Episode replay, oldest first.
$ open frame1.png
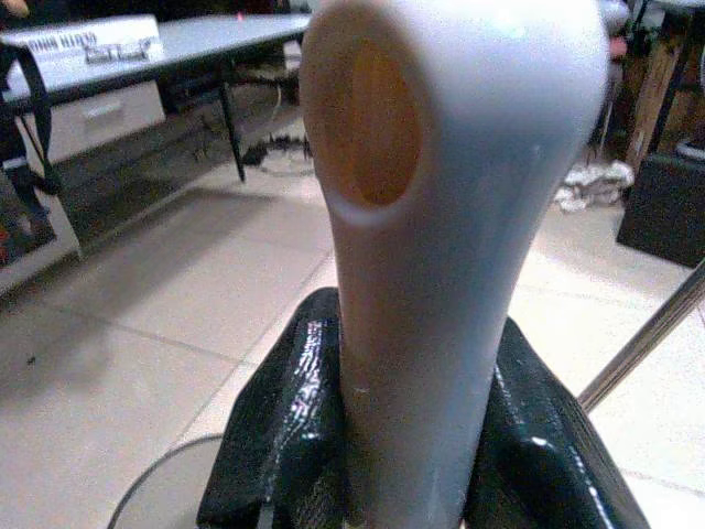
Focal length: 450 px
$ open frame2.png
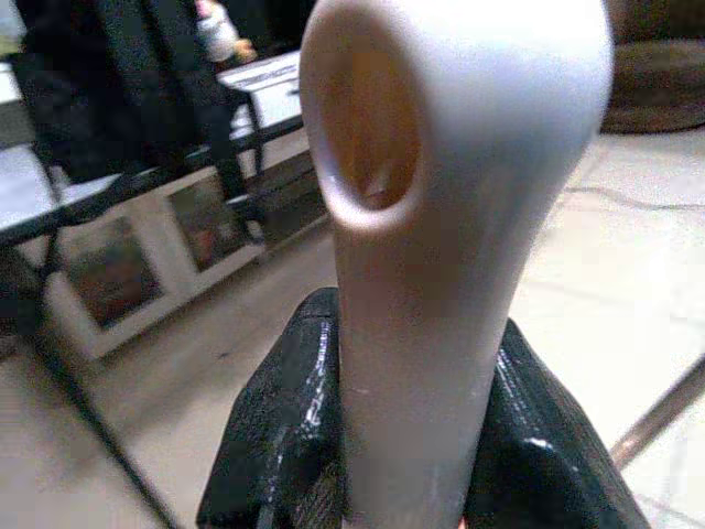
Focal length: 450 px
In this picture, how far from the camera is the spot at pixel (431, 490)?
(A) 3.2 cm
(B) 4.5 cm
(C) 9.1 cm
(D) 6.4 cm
D
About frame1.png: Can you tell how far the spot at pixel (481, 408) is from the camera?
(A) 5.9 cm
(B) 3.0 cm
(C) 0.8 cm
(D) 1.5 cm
A
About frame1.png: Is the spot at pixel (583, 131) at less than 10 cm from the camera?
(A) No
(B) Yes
B
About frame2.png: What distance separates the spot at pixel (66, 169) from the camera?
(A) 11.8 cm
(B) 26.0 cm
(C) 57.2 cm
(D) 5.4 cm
C
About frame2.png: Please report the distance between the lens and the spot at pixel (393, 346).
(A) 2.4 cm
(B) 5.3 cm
B
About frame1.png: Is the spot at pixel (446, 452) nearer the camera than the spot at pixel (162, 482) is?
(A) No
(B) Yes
B
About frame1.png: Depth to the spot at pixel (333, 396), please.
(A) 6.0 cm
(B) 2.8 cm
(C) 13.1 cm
A
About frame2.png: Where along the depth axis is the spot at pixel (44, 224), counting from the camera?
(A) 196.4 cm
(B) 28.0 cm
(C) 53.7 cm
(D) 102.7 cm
C
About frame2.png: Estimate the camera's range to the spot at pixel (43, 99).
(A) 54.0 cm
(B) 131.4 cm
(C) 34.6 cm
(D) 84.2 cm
A
